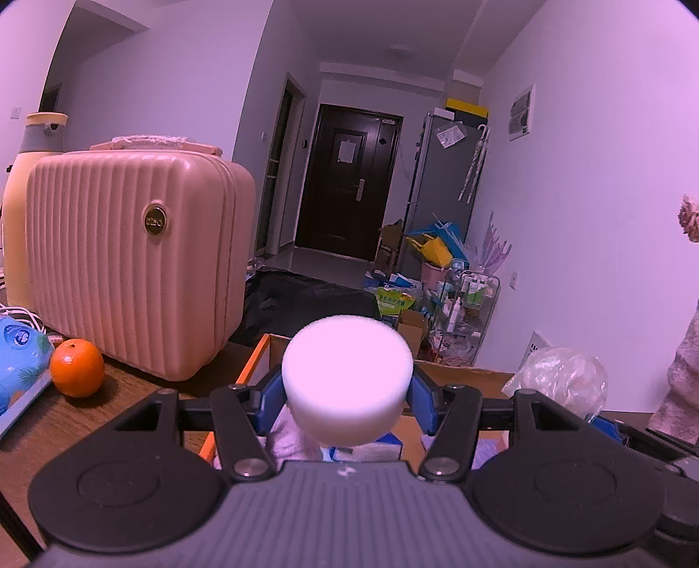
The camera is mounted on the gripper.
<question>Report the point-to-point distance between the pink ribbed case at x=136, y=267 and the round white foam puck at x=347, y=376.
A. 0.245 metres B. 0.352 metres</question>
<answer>A</answer>
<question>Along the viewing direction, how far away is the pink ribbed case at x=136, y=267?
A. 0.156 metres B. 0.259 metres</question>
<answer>B</answer>
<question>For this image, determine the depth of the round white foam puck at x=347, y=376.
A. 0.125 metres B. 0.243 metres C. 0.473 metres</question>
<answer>A</answer>
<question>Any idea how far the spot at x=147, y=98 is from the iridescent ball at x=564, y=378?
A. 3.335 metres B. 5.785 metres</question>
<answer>A</answer>
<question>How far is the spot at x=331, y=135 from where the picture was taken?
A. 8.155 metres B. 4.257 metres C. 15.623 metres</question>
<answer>B</answer>
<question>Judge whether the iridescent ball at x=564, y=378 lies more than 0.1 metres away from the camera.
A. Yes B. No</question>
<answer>A</answer>
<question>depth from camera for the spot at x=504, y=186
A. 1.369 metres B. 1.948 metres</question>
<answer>B</answer>
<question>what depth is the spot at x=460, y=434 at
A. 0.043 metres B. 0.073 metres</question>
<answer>B</answer>
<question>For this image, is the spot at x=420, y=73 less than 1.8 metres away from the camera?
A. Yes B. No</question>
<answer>B</answer>
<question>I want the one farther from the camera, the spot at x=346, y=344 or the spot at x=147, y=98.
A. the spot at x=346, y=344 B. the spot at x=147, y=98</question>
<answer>B</answer>
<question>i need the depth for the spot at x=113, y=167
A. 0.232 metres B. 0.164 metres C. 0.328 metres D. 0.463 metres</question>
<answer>A</answer>
